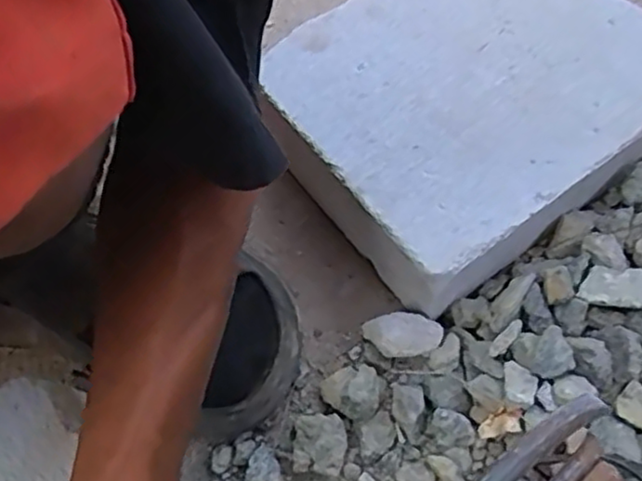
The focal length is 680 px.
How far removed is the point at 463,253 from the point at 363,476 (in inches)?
5.53

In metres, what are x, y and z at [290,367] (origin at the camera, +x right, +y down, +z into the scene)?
(-0.018, 0.074, 0.402)

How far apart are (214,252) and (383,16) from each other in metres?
0.237

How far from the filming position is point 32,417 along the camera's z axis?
34.2 centimetres

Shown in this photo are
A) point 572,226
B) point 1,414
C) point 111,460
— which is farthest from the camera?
point 572,226

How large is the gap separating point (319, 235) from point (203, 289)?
18.0 centimetres

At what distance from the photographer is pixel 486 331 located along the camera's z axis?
16.11 inches

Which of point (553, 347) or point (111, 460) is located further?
point (553, 347)

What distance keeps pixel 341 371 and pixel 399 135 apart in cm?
14.8

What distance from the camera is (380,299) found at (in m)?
0.446

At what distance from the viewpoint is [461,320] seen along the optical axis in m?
0.416

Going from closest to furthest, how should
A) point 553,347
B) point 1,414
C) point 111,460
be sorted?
point 111,460 → point 1,414 → point 553,347

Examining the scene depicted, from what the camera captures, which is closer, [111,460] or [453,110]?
[111,460]

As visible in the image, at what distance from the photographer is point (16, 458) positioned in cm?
33.4

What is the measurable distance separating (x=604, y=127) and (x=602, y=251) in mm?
75

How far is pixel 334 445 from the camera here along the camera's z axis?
0.391 metres

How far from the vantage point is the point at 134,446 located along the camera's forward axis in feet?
0.873

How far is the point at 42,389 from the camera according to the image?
348 millimetres

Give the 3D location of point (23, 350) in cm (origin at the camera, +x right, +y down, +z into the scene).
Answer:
(-19.0, 7.0, 44.3)

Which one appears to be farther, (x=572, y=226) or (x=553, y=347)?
(x=572, y=226)

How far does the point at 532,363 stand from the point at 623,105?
0.164 m

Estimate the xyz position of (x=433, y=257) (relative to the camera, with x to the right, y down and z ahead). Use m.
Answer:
(0.061, 0.009, 0.372)

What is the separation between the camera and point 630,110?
1.318 feet
